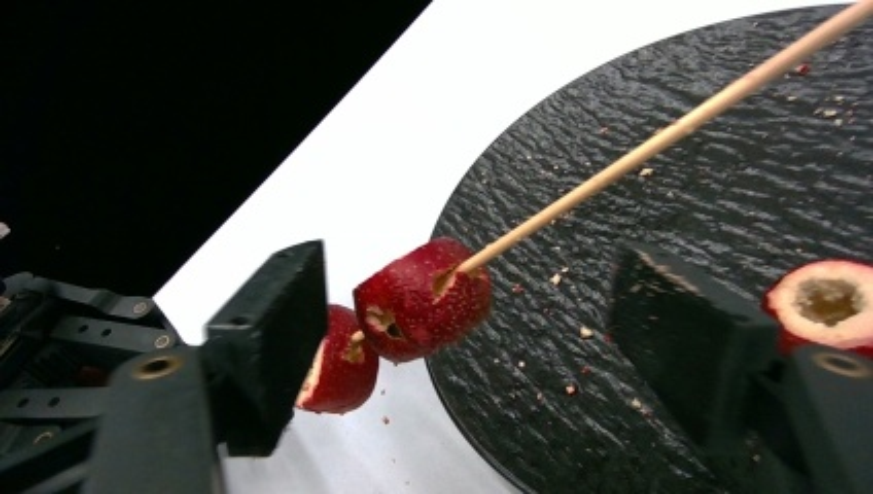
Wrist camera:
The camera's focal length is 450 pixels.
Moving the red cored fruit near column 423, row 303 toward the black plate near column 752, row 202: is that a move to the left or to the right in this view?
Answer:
Right
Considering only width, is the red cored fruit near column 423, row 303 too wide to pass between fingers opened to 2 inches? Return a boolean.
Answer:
False
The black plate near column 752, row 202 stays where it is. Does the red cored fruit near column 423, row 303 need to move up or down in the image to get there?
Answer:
Up
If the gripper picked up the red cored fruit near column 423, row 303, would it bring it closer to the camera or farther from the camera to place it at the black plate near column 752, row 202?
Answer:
Farther
